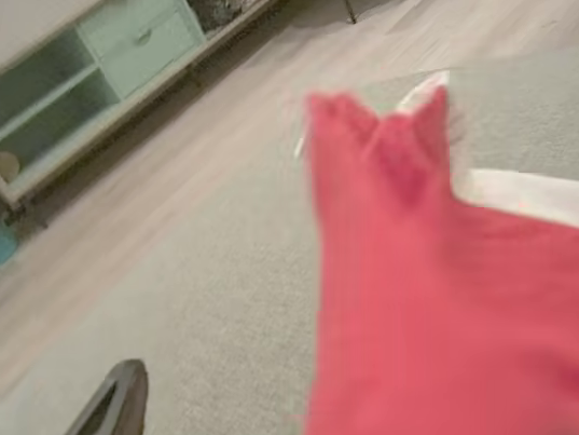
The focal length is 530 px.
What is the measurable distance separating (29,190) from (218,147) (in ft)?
2.363

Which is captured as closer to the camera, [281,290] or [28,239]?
[281,290]

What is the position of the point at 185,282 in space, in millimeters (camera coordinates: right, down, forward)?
(-67, 42, 339)

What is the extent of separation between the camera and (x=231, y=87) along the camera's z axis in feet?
6.785

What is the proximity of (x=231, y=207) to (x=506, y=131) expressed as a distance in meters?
0.191

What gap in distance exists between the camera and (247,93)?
1.935 meters

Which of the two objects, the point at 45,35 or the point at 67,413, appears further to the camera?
the point at 45,35

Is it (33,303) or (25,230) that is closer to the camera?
(33,303)

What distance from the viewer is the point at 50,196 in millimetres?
2111

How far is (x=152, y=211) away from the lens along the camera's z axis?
150.8 centimetres

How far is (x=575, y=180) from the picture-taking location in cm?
24.2

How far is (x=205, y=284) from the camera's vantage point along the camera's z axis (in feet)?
1.056

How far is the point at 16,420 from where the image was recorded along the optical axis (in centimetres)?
32.2

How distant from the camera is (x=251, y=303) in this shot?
0.279 metres

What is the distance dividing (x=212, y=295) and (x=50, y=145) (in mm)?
1897

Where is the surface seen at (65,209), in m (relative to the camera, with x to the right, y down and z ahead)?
(-0.810, -0.029, 1.884)

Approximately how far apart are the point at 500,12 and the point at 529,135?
1.345 meters

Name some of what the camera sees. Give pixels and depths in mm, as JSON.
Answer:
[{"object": "low cabinet", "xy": [70, 70], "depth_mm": 1980}]
